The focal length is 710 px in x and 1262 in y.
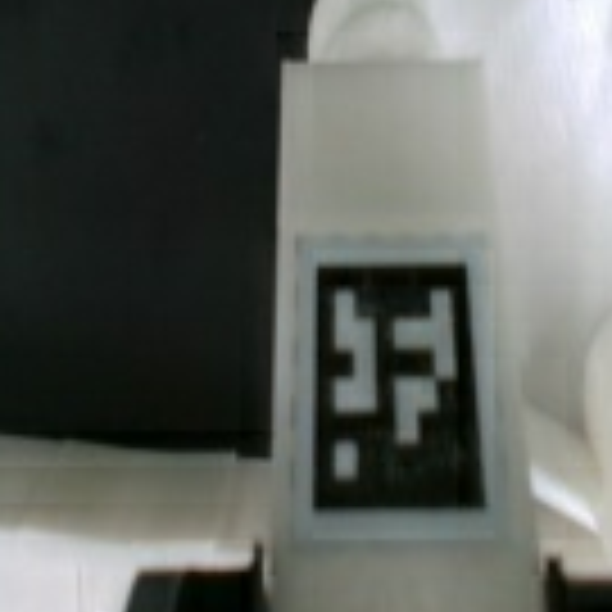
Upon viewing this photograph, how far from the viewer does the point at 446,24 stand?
18.5 cm

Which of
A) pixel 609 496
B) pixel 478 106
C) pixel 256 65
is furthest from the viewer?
pixel 256 65

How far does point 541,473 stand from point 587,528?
19 millimetres

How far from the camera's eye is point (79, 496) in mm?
202

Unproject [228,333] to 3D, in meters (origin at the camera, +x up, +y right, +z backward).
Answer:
(-0.004, -0.022, -0.209)

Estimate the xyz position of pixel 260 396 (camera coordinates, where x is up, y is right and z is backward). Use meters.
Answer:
(-0.015, -0.013, -0.212)

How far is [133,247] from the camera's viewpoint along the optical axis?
207 millimetres

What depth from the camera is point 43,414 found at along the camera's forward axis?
0.22 meters

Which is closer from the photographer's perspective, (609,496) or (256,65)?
(609,496)

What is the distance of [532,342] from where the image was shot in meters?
0.20

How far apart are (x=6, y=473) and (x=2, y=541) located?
0.02 meters

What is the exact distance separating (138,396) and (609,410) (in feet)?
0.43

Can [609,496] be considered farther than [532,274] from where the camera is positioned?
No

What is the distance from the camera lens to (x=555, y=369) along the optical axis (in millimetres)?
200

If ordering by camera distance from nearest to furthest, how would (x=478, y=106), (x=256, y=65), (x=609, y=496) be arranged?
(x=478, y=106) → (x=609, y=496) → (x=256, y=65)

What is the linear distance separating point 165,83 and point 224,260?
32 mm

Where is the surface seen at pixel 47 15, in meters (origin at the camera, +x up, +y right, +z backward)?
(0.044, -0.069, -0.197)

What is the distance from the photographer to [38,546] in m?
0.19

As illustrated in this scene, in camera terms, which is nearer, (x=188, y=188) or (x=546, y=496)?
(x=546, y=496)

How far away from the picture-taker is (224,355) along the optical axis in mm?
210

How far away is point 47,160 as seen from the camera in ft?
0.67

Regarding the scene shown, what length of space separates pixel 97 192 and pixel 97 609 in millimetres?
63

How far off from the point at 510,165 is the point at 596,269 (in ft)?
0.10
